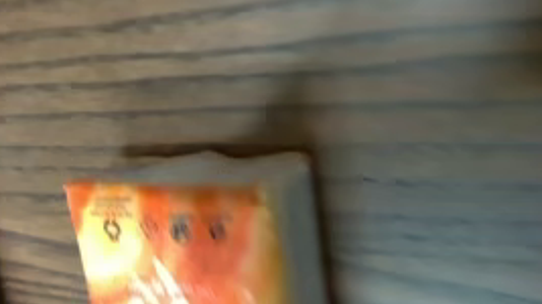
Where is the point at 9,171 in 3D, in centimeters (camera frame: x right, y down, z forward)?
(-7.3, 0.5, 18.4)

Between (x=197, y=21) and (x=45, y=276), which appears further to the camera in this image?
(x=45, y=276)

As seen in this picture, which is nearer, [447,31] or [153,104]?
[447,31]

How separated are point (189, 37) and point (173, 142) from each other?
2.7 cm

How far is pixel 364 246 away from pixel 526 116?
0.046m

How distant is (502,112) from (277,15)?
0.051 m

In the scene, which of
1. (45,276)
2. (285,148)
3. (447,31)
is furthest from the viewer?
(45,276)

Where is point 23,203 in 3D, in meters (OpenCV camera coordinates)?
(-0.070, 0.014, 0.186)

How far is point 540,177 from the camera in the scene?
0.437 ft

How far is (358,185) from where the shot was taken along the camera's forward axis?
0.485 ft

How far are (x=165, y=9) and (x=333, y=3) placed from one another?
4.0cm

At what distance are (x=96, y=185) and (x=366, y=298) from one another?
68 millimetres

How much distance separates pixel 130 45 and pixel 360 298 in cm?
8.1

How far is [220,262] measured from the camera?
0.132m

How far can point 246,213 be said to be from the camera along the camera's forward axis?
0.127 m

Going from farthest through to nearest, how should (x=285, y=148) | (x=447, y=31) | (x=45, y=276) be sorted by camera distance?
(x=45, y=276) > (x=285, y=148) > (x=447, y=31)

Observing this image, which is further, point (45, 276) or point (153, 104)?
point (45, 276)

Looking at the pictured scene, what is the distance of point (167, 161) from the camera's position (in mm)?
159

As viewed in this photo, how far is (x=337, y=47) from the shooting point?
5.46 inches

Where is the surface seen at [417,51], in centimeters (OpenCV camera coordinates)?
(3.0, -2.1, 13.3)

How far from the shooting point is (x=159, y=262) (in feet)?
0.451

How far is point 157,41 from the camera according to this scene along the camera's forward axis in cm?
15.3

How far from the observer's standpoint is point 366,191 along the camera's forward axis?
148 millimetres
